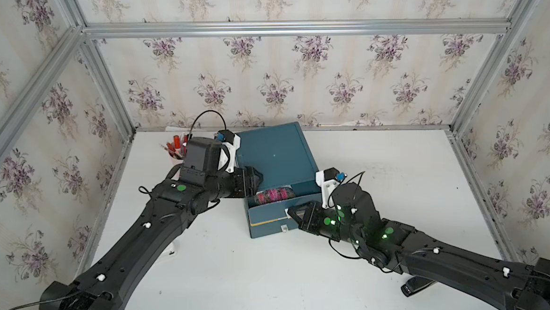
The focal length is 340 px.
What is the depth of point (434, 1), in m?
0.940
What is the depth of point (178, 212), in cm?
54.7
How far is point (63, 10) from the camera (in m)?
0.886
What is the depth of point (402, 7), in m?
0.954
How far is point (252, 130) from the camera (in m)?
0.906
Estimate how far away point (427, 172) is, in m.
1.105
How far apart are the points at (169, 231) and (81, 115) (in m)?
0.654
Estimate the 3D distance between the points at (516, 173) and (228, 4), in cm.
94.3
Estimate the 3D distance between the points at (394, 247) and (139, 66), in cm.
90.9
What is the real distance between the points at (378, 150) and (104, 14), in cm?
94.5
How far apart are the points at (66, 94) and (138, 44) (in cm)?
24.4
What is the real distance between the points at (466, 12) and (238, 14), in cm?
64.1
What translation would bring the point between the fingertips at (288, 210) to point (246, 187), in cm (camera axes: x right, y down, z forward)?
-9.0, -5.9, -7.6
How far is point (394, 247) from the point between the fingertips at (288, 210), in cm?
27.9
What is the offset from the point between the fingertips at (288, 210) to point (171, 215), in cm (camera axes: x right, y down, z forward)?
-18.7, -2.8, -25.9
